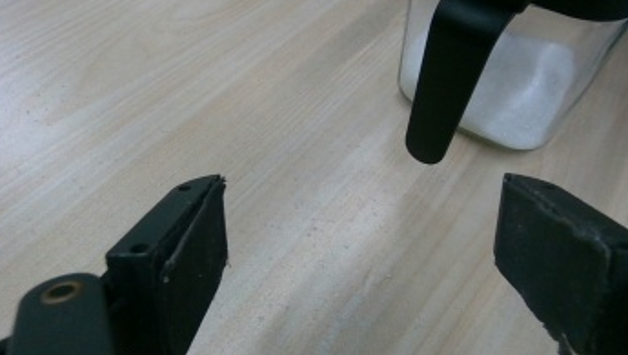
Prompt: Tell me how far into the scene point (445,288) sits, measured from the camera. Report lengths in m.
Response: Roughly 0.138 m from the viewpoint.

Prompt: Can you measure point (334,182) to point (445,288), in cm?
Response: 5.9 cm or so.

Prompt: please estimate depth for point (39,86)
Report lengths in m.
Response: About 0.208 m from the camera.

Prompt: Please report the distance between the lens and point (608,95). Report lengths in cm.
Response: 18.2 cm, roughly.

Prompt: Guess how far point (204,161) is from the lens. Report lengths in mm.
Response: I'd estimate 176 mm.

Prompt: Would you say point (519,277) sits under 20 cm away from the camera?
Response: yes

